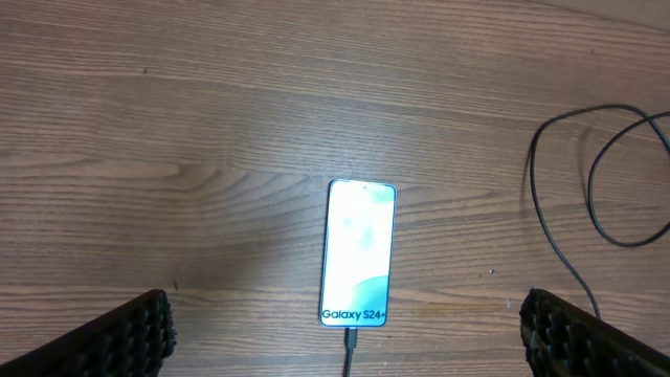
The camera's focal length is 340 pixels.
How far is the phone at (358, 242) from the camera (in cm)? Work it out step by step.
True size ~ 15.7 cm
Edges: (352, 326), (363, 182)
Size in pixels = sqrt((363 - 352)**2 + (326 - 182)**2) = 144 px
Distance = focal length * true size / size in pixels = 340 * 15.7 / 144 = 37.1 cm
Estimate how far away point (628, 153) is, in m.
0.47
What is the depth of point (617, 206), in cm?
46.3
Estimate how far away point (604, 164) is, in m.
0.46
